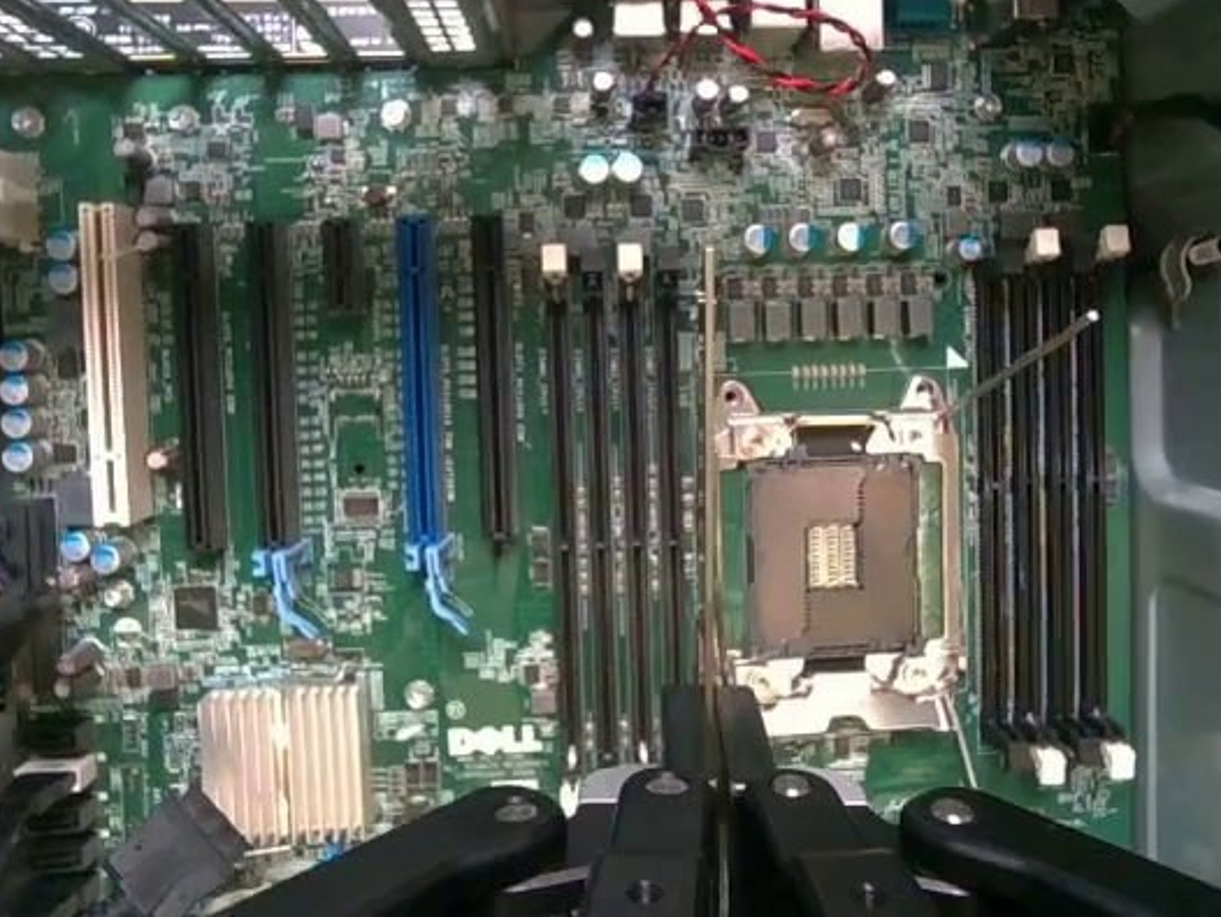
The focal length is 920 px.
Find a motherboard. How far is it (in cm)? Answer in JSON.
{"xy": [460, 412], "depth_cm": 26.2}
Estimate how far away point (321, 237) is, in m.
0.26
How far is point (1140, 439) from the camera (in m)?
0.27
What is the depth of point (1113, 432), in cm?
27.3
